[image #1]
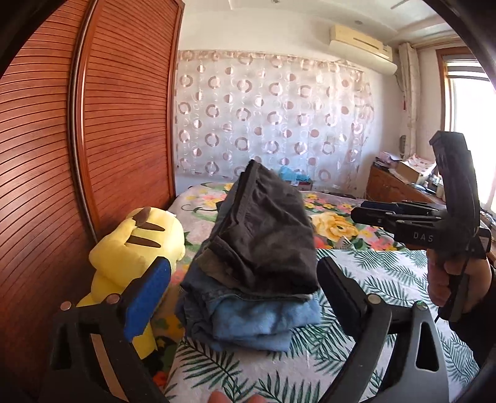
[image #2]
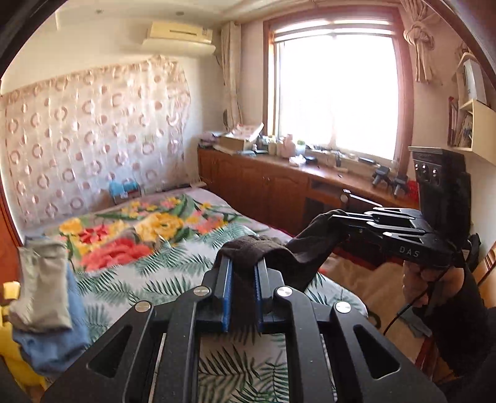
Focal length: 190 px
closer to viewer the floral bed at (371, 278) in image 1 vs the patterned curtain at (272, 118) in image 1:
the floral bed
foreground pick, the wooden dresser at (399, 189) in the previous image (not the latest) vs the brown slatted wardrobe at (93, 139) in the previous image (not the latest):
the brown slatted wardrobe
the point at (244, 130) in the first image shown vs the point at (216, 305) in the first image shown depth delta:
1688 millimetres
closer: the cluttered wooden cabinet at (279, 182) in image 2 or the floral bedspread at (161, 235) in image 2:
the floral bedspread
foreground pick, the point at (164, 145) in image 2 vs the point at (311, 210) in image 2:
the point at (311, 210) in image 2
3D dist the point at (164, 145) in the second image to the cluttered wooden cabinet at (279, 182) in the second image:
1339 millimetres
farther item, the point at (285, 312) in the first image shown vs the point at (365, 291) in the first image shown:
the point at (365, 291) in the first image shown
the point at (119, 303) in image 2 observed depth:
309 millimetres
